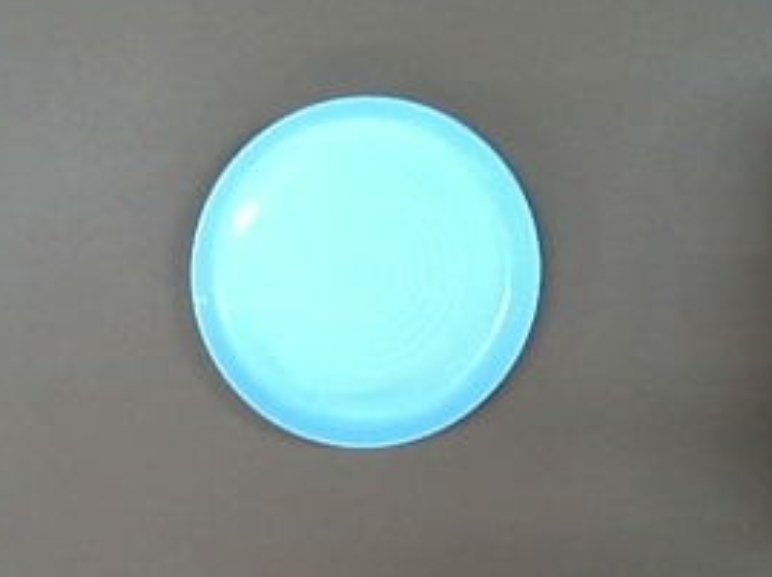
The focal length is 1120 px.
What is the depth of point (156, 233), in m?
0.613
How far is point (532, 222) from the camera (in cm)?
58.4
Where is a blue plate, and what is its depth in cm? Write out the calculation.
Position in the image: (365, 259)
Endpoints: (365, 99), (365, 446)
Size in the image = 446 - 99 = 347 px
Physical size ~ 18.5 cm
Depth = focal length * physical size / size in the image = 1120 * 18.5 / 347 = 59.7 cm
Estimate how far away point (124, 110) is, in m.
0.603
